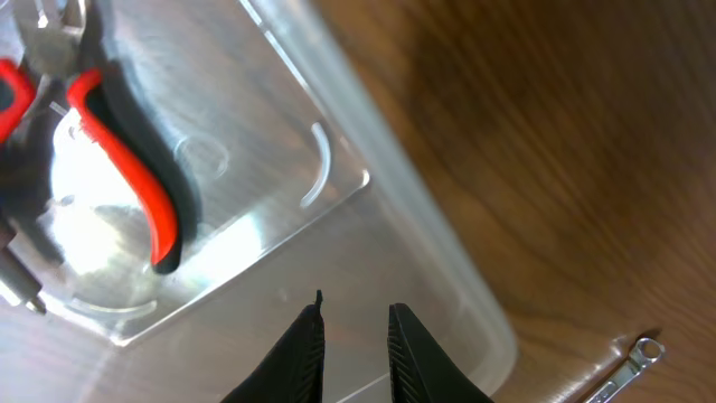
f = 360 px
Between the pliers at pixel [123, 168] and the small metal wrench at pixel [624, 374], how much farther out is the latter? No need to be exact.
Answer:
roughly 140 millimeters
So how far away from us is the container wall at pixel [449, 269] in this picture? No need to be exact.
Answer:
roughly 203 millimeters
How far do you reckon the container wall at pixel [449, 269] is from the small metal wrench at pixel [624, 374]? No need to be exact.
Answer:
roughly 201 millimeters
For this photo, is the spot at pixel [138, 217] or the spot at pixel [542, 233] closer to the camera?
Answer:
the spot at pixel [138, 217]
Looking at this photo, what's the depth of the spot at pixel [301, 72]? No need to be exact.
Answer:
roughly 140 millimeters
Is distance camera to the spot at pixel [265, 283] smaller than 400 millimeters? Answer yes or no.
Answer:
yes
